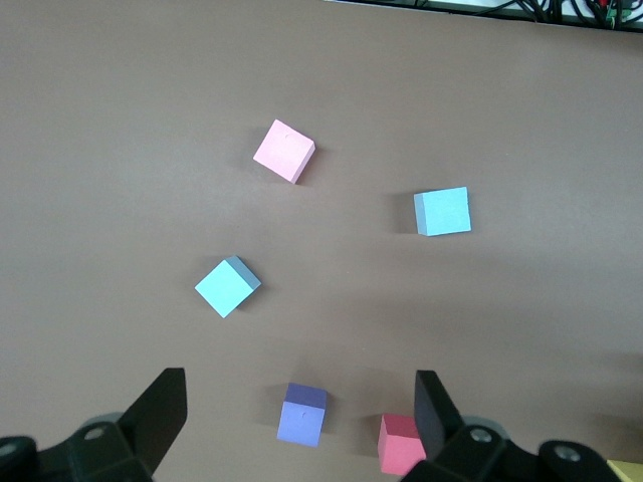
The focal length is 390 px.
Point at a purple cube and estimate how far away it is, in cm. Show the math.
Location: (303, 415)
Edges: (296, 442), (309, 387)
Apparent span = √((309 − 296)² + (442 − 387)²) = 57 px
Physical span ≈ 8.0 cm
Distance = focal length × physical span ÷ apparent span = 390 × 8.0 ÷ 57 = 54.7 cm
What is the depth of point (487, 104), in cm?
57.2
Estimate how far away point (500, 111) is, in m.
0.57
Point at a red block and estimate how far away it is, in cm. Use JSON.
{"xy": [402, 445], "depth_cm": 55.5}
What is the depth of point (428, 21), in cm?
56.6
